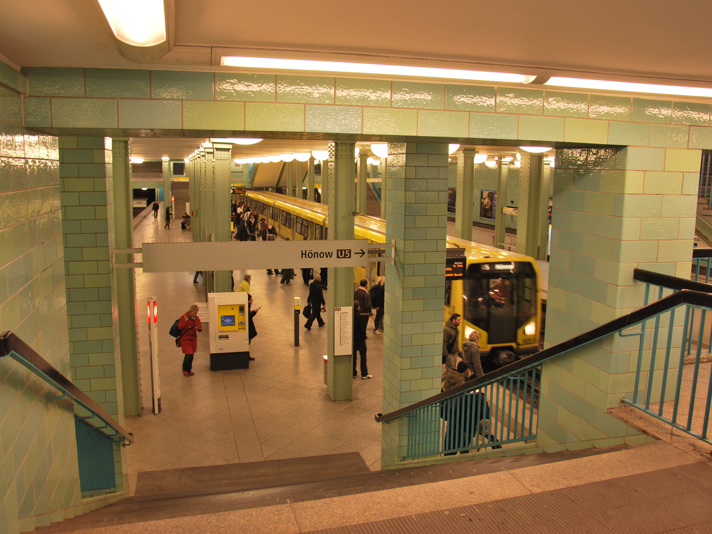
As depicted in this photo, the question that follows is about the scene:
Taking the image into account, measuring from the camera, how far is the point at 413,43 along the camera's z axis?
2.77 metres

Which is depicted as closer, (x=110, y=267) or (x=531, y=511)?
(x=531, y=511)

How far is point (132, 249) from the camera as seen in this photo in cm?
549

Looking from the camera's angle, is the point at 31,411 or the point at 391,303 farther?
the point at 391,303

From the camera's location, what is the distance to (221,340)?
387 inches

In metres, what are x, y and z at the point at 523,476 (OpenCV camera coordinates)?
(0.89, 1.12, 2.97)

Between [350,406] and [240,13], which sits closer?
[240,13]

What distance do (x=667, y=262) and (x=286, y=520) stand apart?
351 centimetres

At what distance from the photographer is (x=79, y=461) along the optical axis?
185 inches

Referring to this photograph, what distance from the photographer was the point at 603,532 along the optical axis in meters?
2.44

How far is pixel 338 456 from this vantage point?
6.78 m

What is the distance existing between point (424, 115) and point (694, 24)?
1.97 m

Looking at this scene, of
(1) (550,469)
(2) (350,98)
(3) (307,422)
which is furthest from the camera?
(3) (307,422)

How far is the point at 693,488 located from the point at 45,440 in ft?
11.8

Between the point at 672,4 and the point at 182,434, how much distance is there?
7.18 meters

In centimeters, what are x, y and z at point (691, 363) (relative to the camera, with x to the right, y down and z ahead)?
(275, 79, 455)

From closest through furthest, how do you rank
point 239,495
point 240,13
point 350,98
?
point 240,13, point 350,98, point 239,495

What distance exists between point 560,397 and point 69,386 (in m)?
3.71

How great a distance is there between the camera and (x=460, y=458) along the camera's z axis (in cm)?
560

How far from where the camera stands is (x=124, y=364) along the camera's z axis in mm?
8009

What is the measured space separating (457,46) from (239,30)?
1085mm

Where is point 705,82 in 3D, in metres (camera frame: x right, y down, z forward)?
(2.22, -1.17, 3.53)

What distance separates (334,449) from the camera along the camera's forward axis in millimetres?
7016
